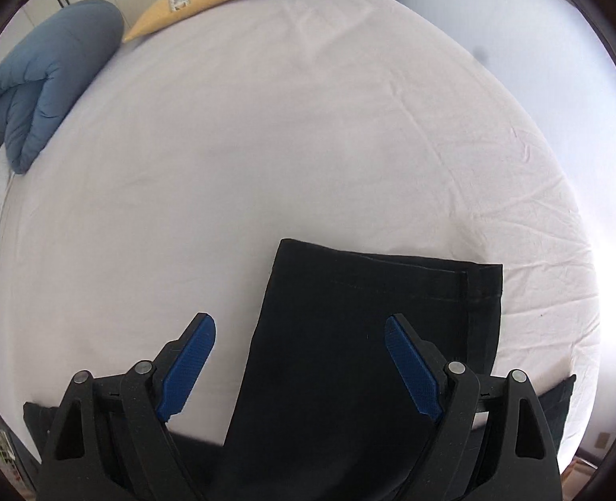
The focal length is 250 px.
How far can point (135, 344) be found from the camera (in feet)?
0.745

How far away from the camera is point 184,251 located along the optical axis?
0.249 meters

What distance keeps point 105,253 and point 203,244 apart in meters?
0.190

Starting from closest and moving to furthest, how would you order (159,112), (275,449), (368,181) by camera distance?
(275,449), (368,181), (159,112)

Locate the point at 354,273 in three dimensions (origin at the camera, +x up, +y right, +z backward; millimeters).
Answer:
(-20, 40, -207)

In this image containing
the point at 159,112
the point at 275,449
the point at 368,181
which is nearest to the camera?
the point at 275,449

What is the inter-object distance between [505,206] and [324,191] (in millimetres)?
206

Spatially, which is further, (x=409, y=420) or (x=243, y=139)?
(x=243, y=139)

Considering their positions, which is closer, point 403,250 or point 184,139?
point 403,250

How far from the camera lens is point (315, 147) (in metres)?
0.256

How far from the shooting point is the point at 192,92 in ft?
1.115

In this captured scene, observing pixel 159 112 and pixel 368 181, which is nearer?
pixel 368 181

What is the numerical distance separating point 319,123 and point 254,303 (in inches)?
8.41

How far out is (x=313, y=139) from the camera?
0.260m

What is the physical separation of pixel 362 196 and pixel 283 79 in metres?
0.233

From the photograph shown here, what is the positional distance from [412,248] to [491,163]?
16.0cm

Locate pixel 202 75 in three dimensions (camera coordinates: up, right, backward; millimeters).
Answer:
(337, -201, -354)

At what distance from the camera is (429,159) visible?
0.754 feet

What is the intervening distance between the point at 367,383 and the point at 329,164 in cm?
21.2

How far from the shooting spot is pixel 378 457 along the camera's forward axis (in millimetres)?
152

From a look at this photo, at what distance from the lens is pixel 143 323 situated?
0.233 metres

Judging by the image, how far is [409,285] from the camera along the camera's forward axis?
20.0 cm

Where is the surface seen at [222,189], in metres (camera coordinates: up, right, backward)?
(0.070, -0.096, -0.262)
